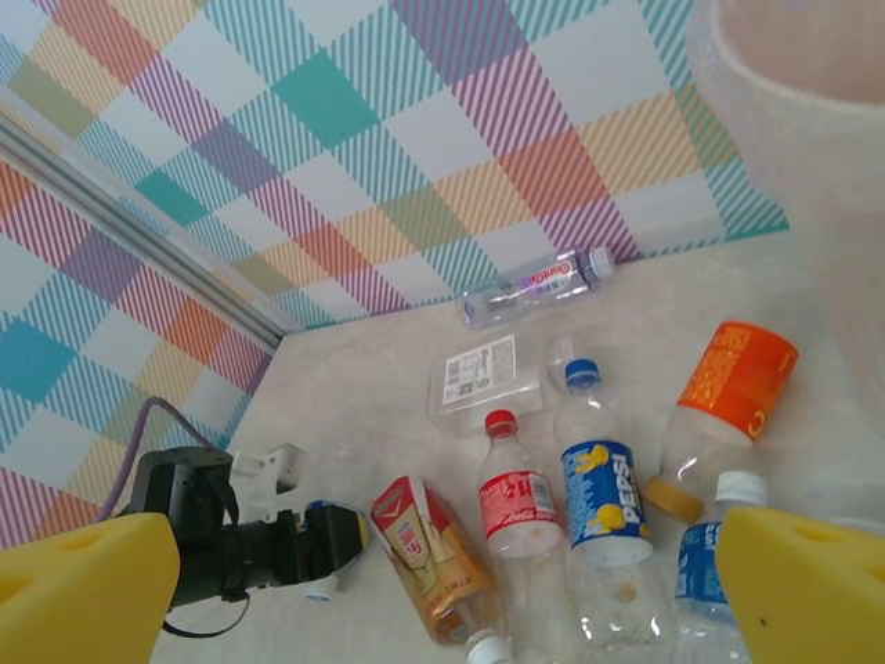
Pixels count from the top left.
Shove the blue label at [603, 504] toward the red-and-yellow label at [744, 367]: does it go left or right in this picture?
Answer: right
Which side of the photo, bottom or top, should a crop start from so that the blue label at [603, 504] disappears before the red-and-yellow label at [744, 367]?
Answer: bottom
A person facing the same way as the camera: which side of the red-and-yellow label at [744, 367] is the blue label at [603, 504] on for them, right or left?
Answer: left
In standard image coordinates, where y grows downward, which of the red-and-yellow label at [744, 367] or the blue label at [603, 504] has the smaller y value?
Answer: the red-and-yellow label
